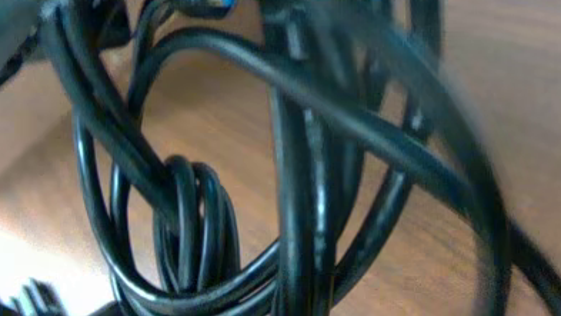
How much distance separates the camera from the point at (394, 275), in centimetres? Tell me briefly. Somewhere near 42 cm.
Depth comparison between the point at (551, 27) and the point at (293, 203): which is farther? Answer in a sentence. The point at (551, 27) lies farther out.
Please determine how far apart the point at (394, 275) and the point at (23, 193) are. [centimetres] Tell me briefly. 69 cm or so.
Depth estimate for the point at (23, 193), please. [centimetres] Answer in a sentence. It's about 83 cm away.
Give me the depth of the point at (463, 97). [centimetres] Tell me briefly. Looks like 52 cm.
